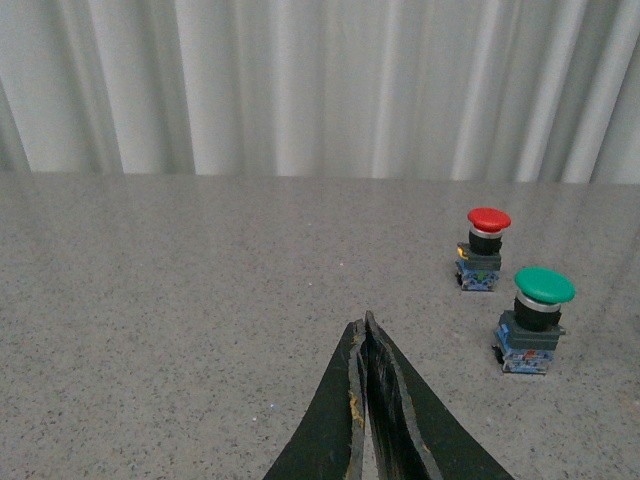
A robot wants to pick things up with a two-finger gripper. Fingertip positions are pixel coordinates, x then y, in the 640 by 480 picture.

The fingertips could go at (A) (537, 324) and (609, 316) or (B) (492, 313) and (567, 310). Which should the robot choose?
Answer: B

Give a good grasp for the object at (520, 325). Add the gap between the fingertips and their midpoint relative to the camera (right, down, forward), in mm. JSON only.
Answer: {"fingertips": [[490, 302], [581, 332]], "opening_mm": 60, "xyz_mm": [151, 50, 280]}

